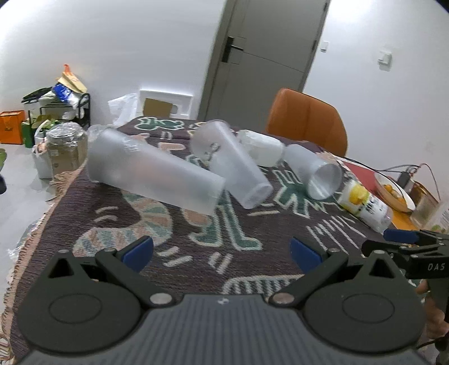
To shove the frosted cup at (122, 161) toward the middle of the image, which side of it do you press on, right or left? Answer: Left
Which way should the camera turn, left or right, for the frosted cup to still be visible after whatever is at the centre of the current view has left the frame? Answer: Left
